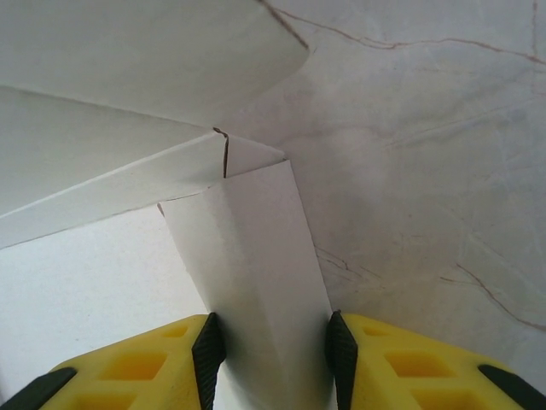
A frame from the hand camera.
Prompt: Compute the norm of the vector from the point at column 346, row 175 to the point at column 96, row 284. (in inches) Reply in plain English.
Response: Roughly 4.2 inches.

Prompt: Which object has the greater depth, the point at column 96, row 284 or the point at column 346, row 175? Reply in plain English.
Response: Looks like the point at column 96, row 284.

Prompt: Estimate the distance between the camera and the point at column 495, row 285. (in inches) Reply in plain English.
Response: I'd say 3.1 inches.

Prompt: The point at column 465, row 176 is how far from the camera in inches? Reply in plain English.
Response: It's roughly 2.9 inches from the lens.

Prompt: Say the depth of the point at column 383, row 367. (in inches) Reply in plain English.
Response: Estimated at 2.4 inches.

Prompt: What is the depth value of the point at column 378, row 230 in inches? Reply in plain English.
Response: The camera is 3.4 inches from the point at column 378, row 230.

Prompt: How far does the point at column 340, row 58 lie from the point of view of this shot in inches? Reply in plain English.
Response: It's 3.1 inches away.

